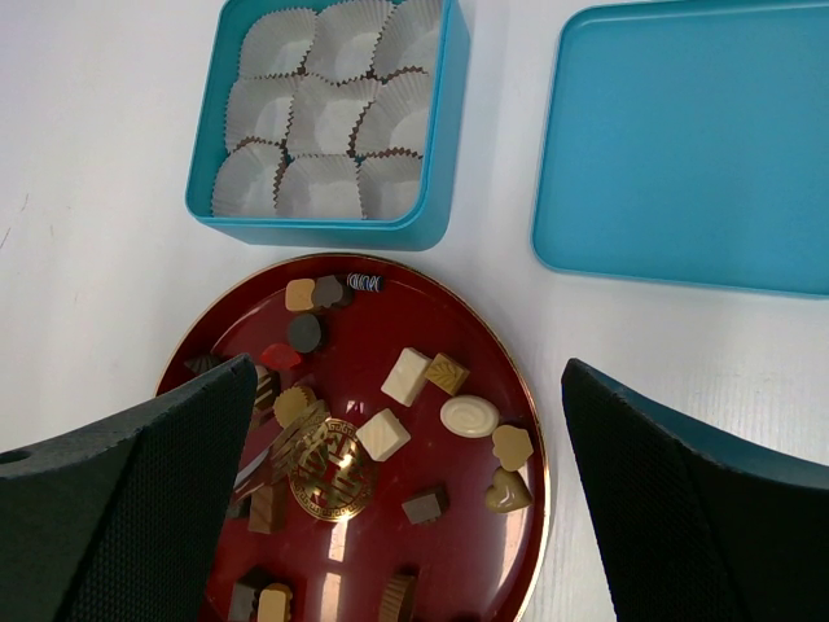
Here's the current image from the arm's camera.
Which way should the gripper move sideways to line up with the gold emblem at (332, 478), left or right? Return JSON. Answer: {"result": "left"}
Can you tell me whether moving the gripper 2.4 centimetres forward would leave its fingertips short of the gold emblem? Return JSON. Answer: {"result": true}
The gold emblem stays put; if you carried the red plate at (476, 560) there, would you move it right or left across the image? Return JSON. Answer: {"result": "left"}
